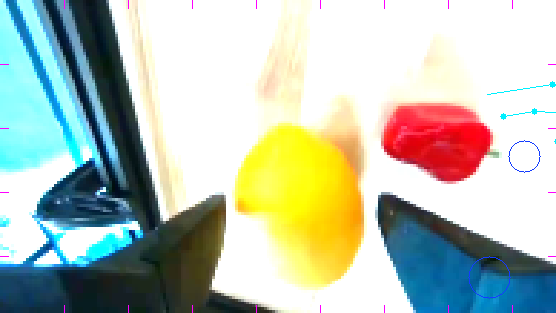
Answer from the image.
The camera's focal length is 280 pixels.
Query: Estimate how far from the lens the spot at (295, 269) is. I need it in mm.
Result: Close to 99 mm.
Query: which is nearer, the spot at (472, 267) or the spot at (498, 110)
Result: The spot at (472, 267) is closer.
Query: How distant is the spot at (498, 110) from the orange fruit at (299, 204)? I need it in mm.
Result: Estimated: 78 mm.
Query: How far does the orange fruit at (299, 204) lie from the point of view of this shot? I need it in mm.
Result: It's roughly 93 mm from the lens.
